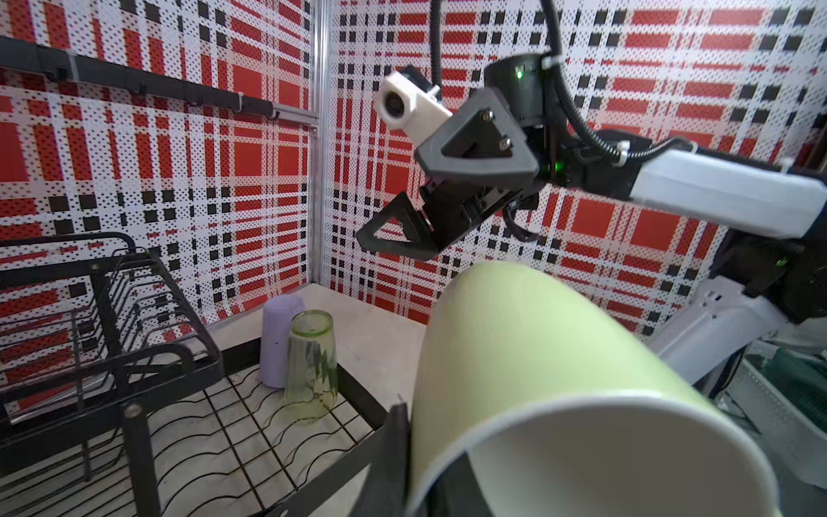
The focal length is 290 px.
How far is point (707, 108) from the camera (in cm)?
51.5
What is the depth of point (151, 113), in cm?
49.1
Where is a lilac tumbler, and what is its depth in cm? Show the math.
Position in the image: (277, 336)
Opposite edges: (265, 384), (287, 294)
Apparent size = sqrt((287 - 265)^2 + (384 - 294)^2) = 93 px
Physical size: about 15.0 cm
Distance = focal length * physical size / apparent size = 290 * 15.0 / 93 = 46.8 cm
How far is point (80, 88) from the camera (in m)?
0.413
